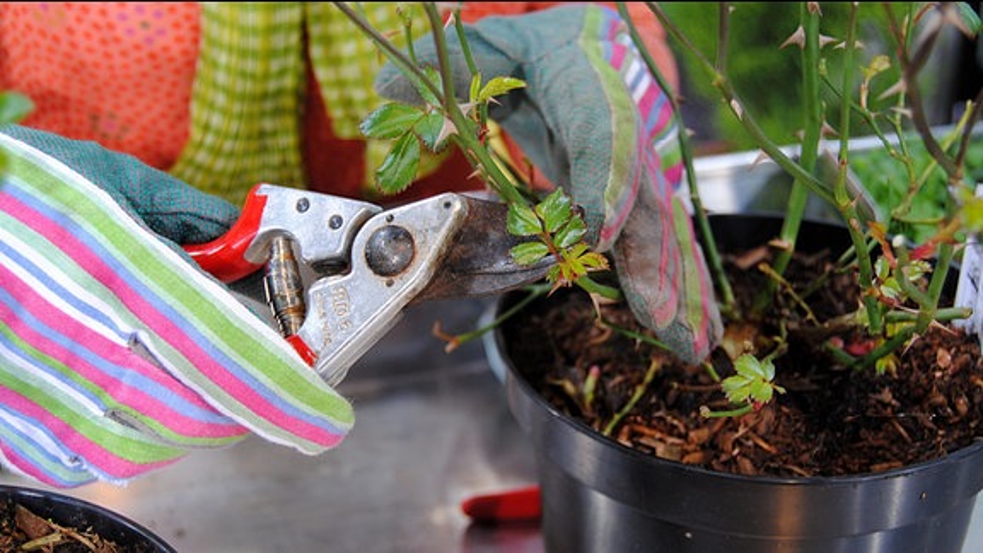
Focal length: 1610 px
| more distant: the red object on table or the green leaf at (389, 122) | The red object on table |
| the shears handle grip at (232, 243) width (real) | 2.0 centimetres |
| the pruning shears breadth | 6.8 centimetres |
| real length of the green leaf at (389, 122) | 2.4 centimetres |
